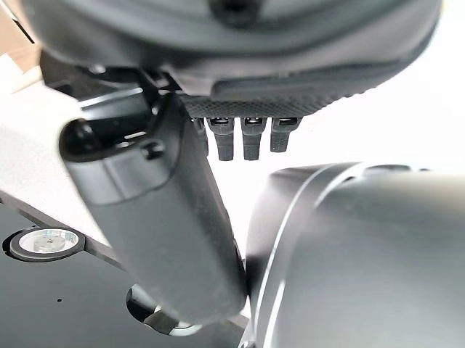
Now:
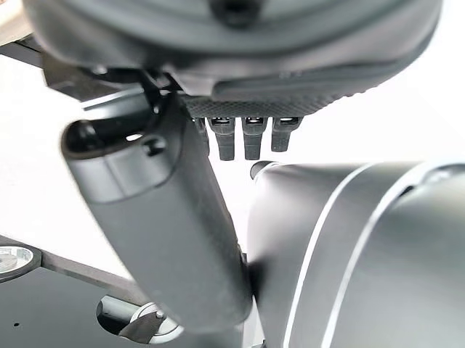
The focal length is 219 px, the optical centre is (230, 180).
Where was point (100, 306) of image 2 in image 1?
[130, 293]
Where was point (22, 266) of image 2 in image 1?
[69, 248]
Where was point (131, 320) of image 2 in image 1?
[156, 310]
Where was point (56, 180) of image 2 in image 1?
hidden
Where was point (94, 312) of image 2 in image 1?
[124, 298]
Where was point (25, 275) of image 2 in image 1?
[70, 256]
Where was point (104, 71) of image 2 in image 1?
on the gripper
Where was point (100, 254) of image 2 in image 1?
hidden
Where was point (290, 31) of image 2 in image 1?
moved
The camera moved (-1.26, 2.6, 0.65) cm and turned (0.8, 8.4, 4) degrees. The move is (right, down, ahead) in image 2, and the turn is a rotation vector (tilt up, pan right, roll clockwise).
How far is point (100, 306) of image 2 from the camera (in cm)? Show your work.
Match in image 1: (130, 293)
Lens distortion: small
Corrected for the turn = (130, 293) rotated by (-0.8, -8.4, -4) degrees = (96, 315)
Shift in y = 315 − 306 = 9 px, too small to triangulate
Estimated depth ≈ 55.0 cm
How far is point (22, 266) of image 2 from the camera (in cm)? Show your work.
Match in image 1: (69, 248)
Lens distortion: small
Corrected for the turn = (69, 248) rotated by (-0.8, -8.4, -4) degrees = (18, 274)
Shift in y = 274 − 266 = 8 px, too small to triangulate
Estimated depth ≈ 62.0 cm
